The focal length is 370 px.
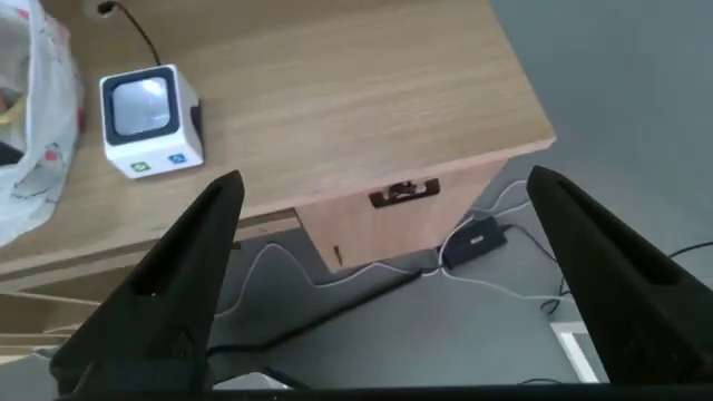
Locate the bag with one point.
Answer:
(27, 123)

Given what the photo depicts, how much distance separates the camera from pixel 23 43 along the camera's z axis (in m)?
0.487

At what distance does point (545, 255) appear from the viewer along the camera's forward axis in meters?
1.176

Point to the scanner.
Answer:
[146,117]

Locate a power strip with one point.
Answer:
(480, 236)
